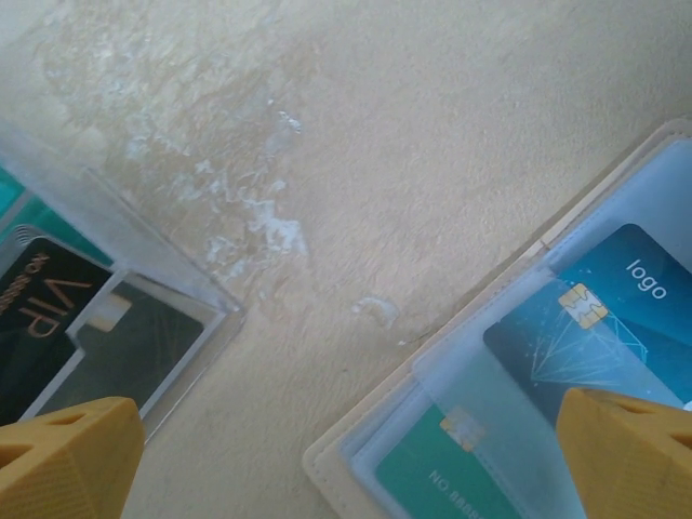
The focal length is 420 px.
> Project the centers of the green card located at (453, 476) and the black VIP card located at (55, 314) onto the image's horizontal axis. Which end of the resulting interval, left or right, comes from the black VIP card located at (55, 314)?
left
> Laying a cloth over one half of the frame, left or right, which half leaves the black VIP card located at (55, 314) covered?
left
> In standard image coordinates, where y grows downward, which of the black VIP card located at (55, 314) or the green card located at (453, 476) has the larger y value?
the green card
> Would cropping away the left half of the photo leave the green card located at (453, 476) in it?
yes
